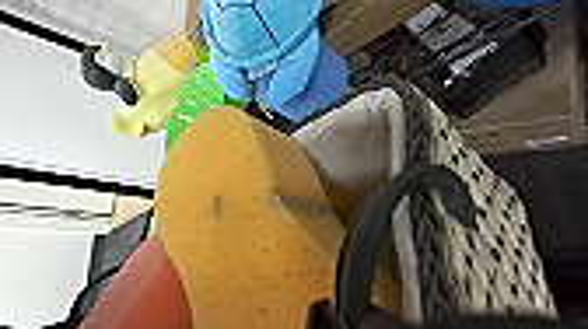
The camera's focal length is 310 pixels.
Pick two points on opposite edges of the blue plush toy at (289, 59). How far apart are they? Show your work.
Physical size: about 15.7 cm
Edges: (211, 59), (337, 59)
Size in the image = 337 - 211 = 126 px
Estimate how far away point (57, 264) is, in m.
2.597
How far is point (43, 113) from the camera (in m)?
1.088
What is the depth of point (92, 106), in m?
1.088
